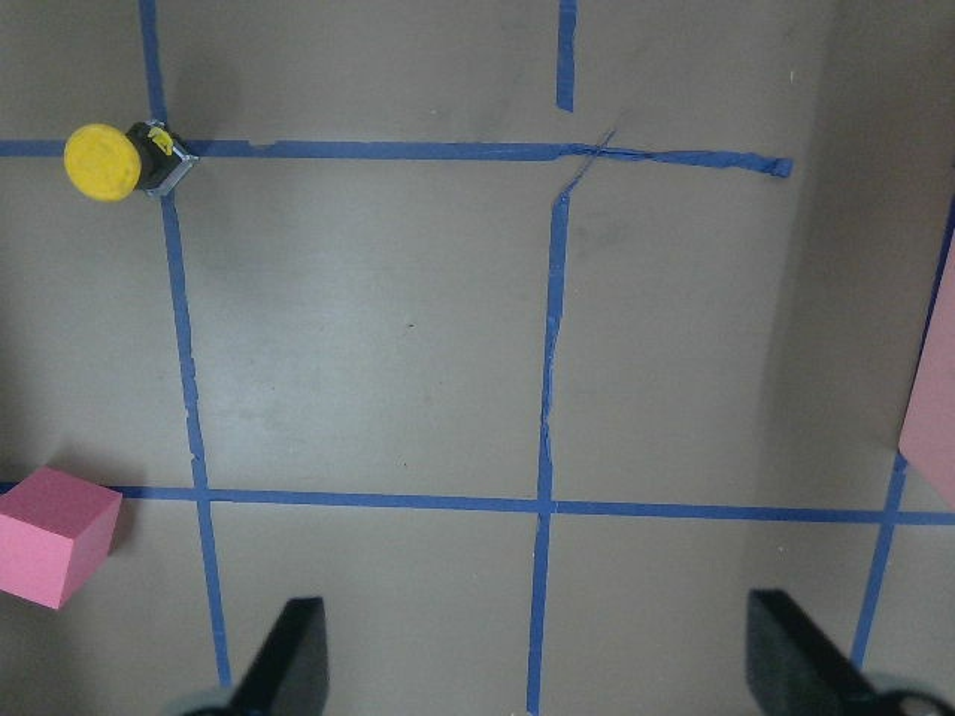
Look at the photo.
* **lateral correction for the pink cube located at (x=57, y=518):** left
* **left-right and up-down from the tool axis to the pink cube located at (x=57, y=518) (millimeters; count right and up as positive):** (-293, -77)
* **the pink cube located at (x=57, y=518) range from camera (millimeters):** 455
